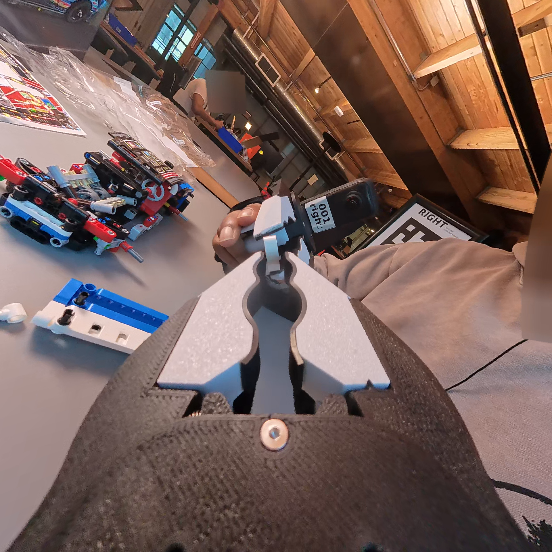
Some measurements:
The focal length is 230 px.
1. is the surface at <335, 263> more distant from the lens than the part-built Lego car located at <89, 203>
yes
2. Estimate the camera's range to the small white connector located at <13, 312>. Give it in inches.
Around 4.9 in.
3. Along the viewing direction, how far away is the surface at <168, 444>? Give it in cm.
Maybe 4.8 cm.
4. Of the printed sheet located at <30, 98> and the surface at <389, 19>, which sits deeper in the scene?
I think the surface at <389, 19>.
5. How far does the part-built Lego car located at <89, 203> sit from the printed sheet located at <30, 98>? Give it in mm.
They're about 232 mm apart.
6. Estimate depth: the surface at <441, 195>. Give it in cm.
The depth is 422.4 cm.
